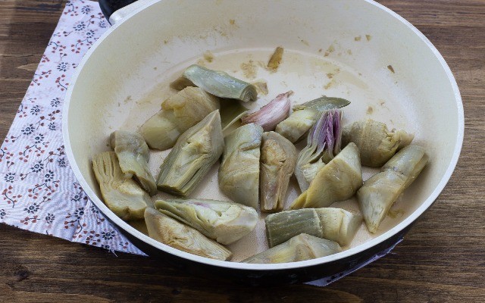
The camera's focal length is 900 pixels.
Question: How far does the artichoke wedge at [212, 217] lie from the point of view of this shot? I need it in cm. No need to be exact. Write numbers in words.
Answer: fifty-four centimetres

Question: How far does the surface at [159, 64] lie from the point of view of this shot? I need it in cm. No need to be exact. Write numbers in words.
Answer: sixty-seven centimetres

Question: How far does the surface at [336, 54] lie from the point of view of this shot? I need it in cm. No need to be exact. Write numbers in words.
Answer: sixty-seven centimetres

